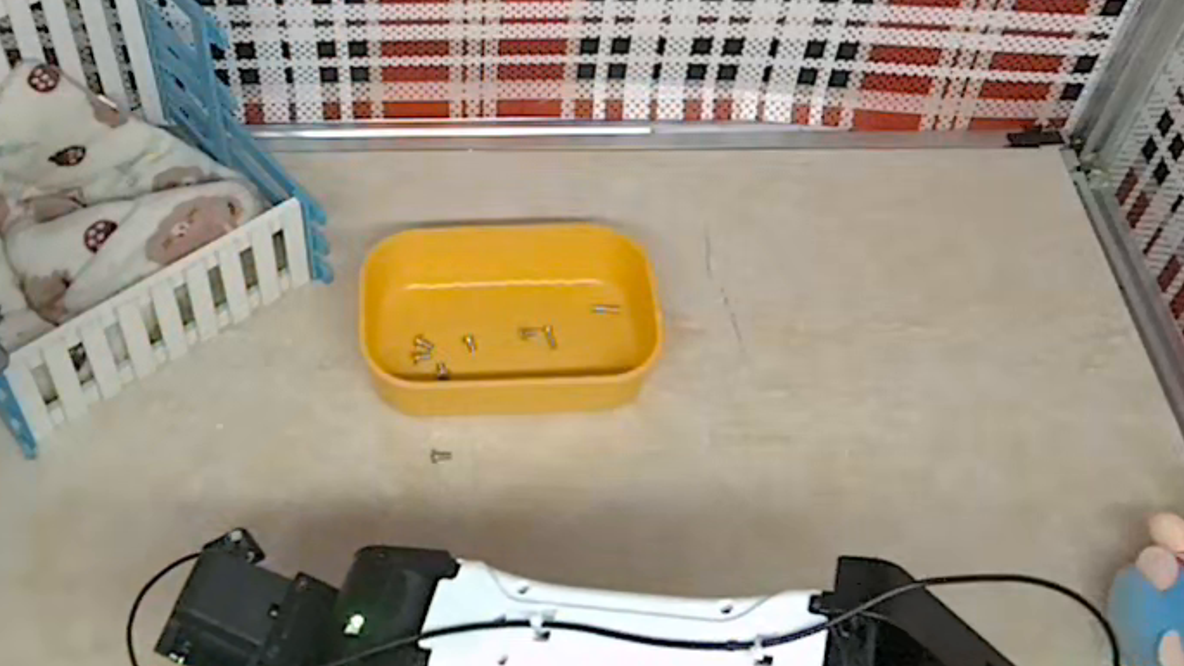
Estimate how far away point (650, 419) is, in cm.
102.8
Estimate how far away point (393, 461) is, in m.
1.01
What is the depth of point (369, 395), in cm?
104.3
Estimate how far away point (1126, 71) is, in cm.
118.0
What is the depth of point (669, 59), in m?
1.25
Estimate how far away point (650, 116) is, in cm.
128.8
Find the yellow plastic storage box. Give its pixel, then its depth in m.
(458, 319), 1.089 m
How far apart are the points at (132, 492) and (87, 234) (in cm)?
22.5
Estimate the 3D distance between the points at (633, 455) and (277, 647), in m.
0.47
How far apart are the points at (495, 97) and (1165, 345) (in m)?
0.66
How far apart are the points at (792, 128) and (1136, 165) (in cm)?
32.3
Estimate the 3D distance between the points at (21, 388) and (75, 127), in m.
0.28
